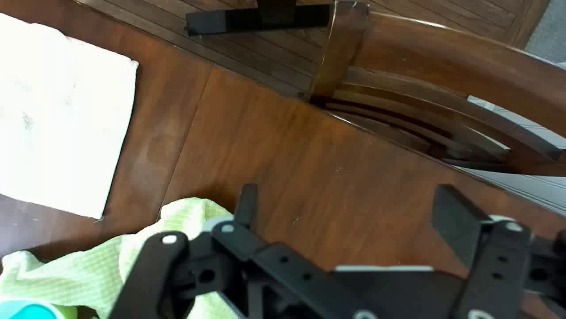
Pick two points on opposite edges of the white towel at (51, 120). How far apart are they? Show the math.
Real size ≈ 27.8 cm
Endpoints: (31, 202), (72, 37)
Size in pixels = √((72 − 31)² + (202 − 37)²) = 170 px
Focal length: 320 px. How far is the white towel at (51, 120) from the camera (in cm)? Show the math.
Distance = focal length × real size ÷ size in pixels = 320 × 27.8 ÷ 170 = 52.3 cm
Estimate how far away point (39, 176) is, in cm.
53.3
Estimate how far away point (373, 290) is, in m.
0.089
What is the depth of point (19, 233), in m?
0.552
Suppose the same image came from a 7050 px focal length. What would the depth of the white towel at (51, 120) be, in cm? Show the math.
Distance = focal length × real size ÷ size in pixels = 7050 × 27.8 ÷ 170 = 1152.9 cm
